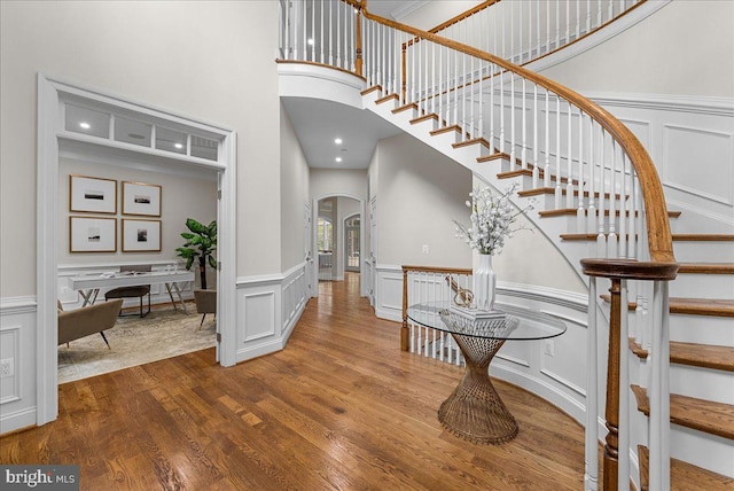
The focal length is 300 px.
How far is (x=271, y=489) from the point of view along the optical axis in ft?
5.01

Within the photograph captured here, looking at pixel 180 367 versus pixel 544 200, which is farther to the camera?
pixel 180 367

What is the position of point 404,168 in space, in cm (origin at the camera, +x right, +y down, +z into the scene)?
(61, -126, 485)

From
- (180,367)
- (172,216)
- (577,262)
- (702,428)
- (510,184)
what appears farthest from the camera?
(172,216)

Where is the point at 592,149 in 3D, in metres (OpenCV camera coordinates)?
(1.34, -0.57, 1.77)

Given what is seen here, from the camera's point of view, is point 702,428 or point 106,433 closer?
point 702,428

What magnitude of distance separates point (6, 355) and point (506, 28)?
5.84 metres

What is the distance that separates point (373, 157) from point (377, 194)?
35.7 inches

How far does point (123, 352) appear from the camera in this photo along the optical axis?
336cm

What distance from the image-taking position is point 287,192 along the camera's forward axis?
4.01 m

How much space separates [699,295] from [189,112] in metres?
3.97

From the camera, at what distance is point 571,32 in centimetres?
331

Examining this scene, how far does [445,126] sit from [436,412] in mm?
2695

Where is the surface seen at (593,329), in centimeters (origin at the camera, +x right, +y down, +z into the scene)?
(83, 31, 109)

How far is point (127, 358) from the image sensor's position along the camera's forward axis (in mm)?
3203

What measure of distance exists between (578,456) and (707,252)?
5.14ft

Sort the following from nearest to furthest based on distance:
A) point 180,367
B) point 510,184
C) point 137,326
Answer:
point 510,184 < point 180,367 < point 137,326

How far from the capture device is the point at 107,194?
17.2ft

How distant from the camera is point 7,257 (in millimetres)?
1956

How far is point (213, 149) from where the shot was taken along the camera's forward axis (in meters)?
4.53

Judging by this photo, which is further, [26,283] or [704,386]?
[26,283]

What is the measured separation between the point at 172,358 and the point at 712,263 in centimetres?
461

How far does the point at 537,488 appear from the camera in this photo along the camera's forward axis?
59.9 inches
